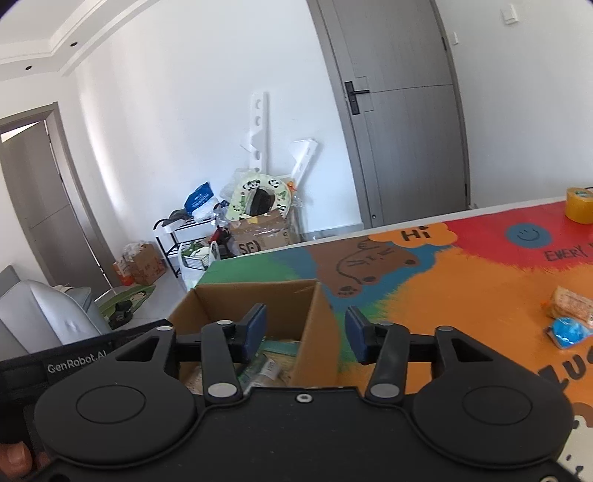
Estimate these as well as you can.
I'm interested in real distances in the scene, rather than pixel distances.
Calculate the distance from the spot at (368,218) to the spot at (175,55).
1.90 m
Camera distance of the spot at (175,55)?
1.51 m
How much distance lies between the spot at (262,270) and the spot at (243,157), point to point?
1.53 m
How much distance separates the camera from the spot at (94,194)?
2.04 m
